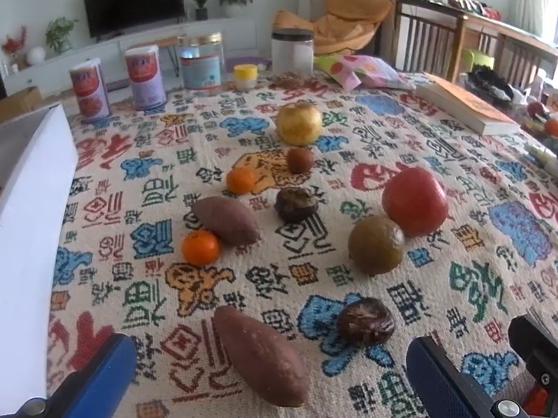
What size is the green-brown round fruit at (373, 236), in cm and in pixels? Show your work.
Actual size ≈ 5.0 cm
Edges: (369, 215), (382, 273)
Size in pixels = sqrt((382 - 369)^2 + (273 - 215)^2) = 59 px
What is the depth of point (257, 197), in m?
0.356
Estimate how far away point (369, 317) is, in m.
0.220
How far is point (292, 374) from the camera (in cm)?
18.4
